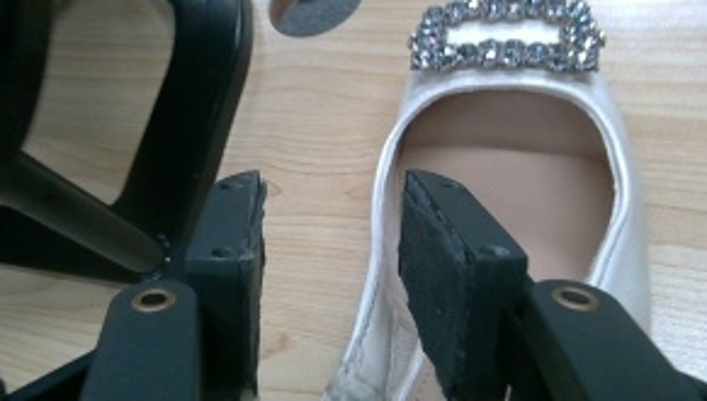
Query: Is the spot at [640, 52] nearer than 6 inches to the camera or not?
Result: no
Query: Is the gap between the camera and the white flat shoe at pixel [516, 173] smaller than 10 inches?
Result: yes
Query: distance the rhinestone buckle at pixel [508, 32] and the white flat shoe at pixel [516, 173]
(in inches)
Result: Close to 1.9 inches.
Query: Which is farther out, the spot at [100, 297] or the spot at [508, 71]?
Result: Farther: the spot at [100, 297]
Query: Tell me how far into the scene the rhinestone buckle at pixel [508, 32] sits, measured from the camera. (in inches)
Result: Maybe 6.6 inches.
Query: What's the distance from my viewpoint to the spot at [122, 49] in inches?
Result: About 11.2 inches.
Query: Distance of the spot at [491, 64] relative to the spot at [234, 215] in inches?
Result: Just about 4.3 inches.
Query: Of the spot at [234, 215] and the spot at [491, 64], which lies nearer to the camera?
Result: Looks like the spot at [234, 215].
